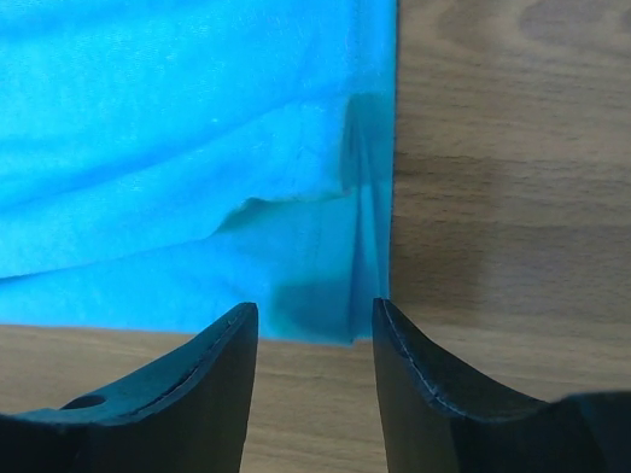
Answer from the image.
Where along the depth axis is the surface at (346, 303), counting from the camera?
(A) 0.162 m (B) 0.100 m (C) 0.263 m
(A) 0.162 m
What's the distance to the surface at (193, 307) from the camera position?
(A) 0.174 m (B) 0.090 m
(A) 0.174 m
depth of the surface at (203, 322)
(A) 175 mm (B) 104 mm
(A) 175 mm
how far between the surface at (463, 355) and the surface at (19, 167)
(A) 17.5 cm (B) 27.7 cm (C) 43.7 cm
(A) 17.5 cm
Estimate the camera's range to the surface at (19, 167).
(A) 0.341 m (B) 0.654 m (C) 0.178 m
(C) 0.178 m
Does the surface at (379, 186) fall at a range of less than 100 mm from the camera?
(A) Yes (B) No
(B) No
